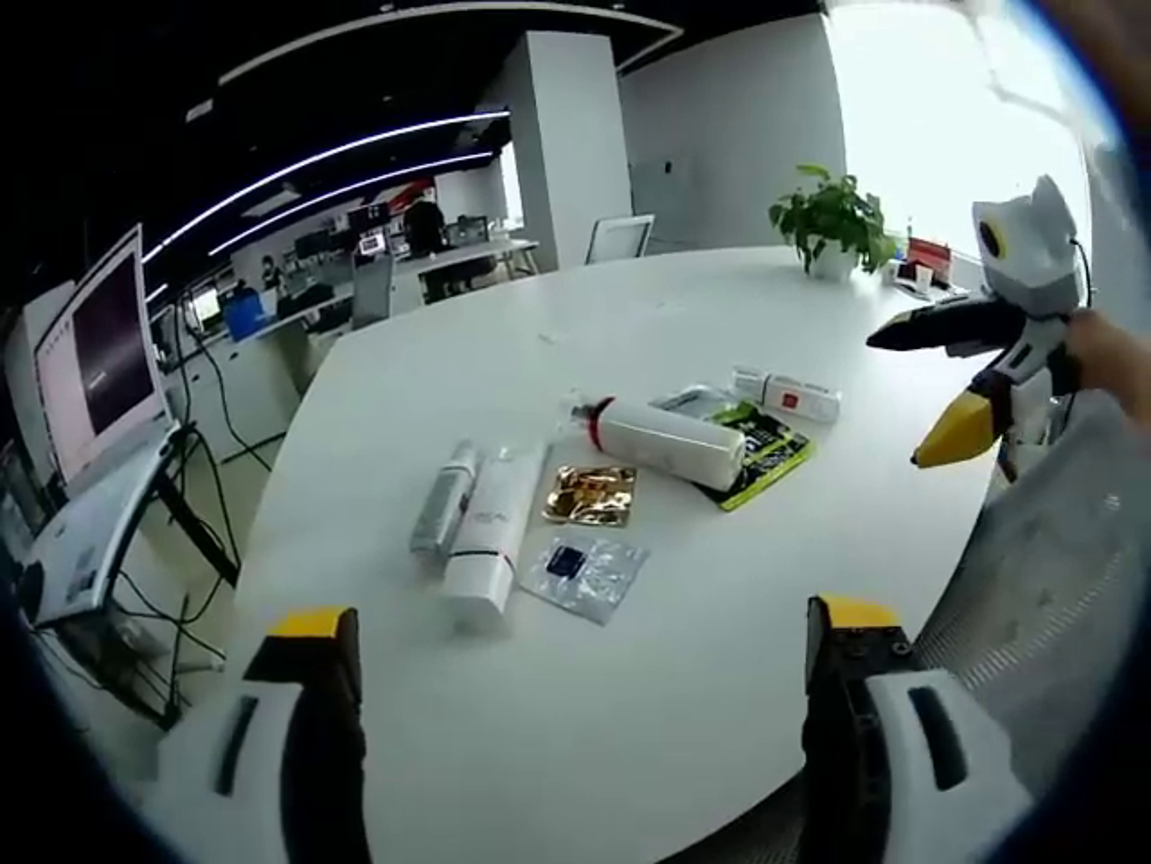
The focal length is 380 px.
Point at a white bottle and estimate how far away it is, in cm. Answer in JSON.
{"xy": [702, 450], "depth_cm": 27.3}
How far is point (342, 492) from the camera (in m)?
0.330
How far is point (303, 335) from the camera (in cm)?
211.5
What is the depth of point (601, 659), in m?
0.183
